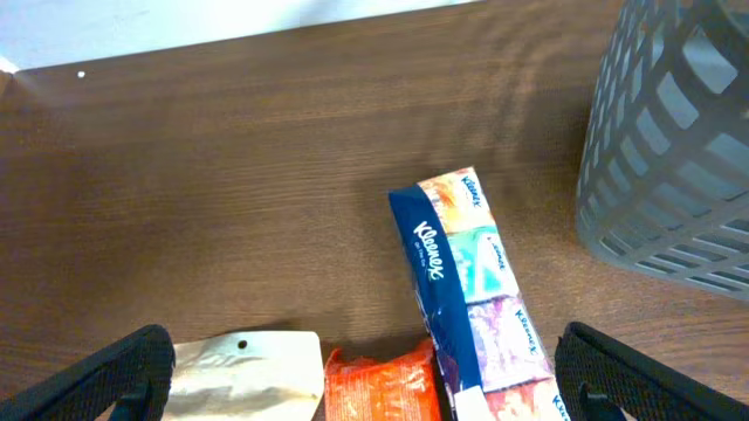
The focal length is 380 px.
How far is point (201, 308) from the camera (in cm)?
34.5
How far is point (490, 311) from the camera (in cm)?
25.3
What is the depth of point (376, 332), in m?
0.316
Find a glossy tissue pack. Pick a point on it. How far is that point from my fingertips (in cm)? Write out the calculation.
Where the fingertips would meet: at (372, 346), depth ≈ 9.5 cm
Glossy tissue pack: at (495, 367), depth ≈ 24.1 cm
Forward = object depth - fingertip depth = 24.1 - 9.5 = 14.6 cm
Right of the fingertips ≈ 7.7 cm
Down from the fingertips ≈ 6.5 cm
Straight-line distance = sqrt(forward^2 + right^2 + down^2) = sqrt(14.6^2 + 7.7^2 + 6.5^2) = 17.7 cm
